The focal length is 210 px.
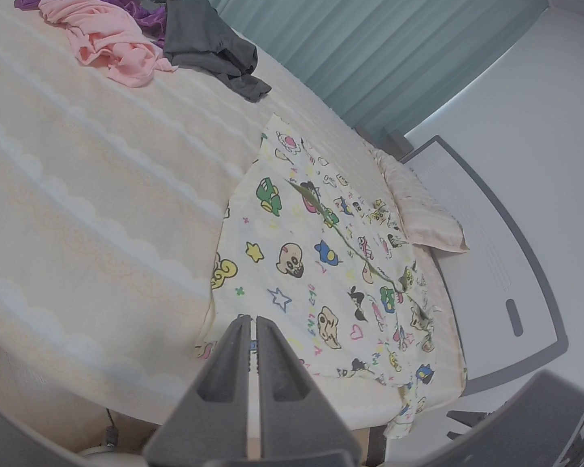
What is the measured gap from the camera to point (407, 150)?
4.902 ft

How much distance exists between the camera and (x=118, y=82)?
0.17 metres

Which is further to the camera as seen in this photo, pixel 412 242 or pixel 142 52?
pixel 412 242

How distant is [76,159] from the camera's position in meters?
0.11

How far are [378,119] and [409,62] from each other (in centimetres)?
53.4

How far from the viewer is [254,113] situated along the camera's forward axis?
0.37m

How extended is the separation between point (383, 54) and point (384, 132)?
2.176ft

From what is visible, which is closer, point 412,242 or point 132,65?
point 132,65

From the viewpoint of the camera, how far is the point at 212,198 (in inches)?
7.94

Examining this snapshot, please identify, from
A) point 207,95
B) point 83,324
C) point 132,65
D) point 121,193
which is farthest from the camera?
point 207,95

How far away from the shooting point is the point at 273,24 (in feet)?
3.30

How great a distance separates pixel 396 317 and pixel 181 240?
1.317 ft

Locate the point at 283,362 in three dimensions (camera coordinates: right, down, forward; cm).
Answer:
(-0.2, 4.4, 6.7)

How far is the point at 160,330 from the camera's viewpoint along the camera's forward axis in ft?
0.38

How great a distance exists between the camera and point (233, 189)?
231 millimetres

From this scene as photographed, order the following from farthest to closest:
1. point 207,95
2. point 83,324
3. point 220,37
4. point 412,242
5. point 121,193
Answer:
point 412,242 > point 220,37 > point 207,95 > point 121,193 > point 83,324

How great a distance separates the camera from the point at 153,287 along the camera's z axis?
0.12 meters

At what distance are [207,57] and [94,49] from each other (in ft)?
0.73

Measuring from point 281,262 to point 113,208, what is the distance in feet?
0.55

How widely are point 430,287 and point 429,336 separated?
448 mm

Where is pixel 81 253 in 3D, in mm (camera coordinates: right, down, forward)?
(-134, 17, 95)

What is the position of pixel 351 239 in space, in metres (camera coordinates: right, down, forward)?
(0.107, 0.011, 0.378)
